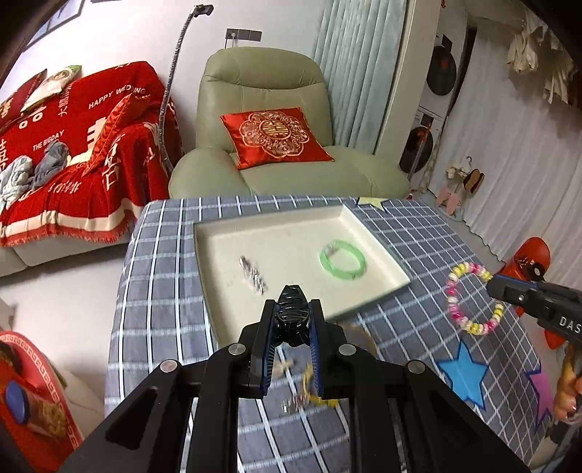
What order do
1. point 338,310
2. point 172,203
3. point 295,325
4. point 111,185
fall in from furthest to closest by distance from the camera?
1. point 111,185
2. point 172,203
3. point 338,310
4. point 295,325

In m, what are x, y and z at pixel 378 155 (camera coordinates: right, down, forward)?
(0.521, -0.575, 1.224)

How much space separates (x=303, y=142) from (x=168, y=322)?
887mm

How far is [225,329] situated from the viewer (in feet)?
0.80

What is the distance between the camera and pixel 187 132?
127.5 cm

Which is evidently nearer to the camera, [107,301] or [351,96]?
[107,301]

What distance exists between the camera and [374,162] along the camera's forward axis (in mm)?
959

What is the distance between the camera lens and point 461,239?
19.44 inches

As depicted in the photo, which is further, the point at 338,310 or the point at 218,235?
the point at 218,235

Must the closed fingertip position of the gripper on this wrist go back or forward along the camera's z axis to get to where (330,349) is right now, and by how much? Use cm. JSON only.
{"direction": "back", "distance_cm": 5.1}

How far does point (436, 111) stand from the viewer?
1461mm

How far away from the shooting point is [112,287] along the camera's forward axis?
2.556 ft

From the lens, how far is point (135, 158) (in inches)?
23.31

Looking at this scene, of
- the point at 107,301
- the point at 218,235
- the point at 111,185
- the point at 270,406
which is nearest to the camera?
the point at 270,406

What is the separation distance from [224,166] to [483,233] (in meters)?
2.41

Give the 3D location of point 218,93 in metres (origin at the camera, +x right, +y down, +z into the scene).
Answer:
(-0.385, -0.794, 0.898)

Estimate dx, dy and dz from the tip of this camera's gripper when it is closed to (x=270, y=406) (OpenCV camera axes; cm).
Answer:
(-2.4, 12.8, 5.9)

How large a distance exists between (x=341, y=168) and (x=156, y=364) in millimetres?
892

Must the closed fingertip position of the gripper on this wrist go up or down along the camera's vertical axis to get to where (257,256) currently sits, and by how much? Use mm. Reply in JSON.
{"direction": "up", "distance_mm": 23}

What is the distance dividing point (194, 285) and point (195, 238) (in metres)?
0.07

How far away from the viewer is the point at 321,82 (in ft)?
3.60

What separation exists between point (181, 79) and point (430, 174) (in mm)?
2511

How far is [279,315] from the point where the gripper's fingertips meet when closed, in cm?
2.5

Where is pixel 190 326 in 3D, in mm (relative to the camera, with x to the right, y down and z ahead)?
(-125, 94, 240)

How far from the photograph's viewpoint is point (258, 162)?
32.22 inches

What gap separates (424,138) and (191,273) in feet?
5.78

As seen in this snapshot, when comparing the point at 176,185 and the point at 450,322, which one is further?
the point at 176,185
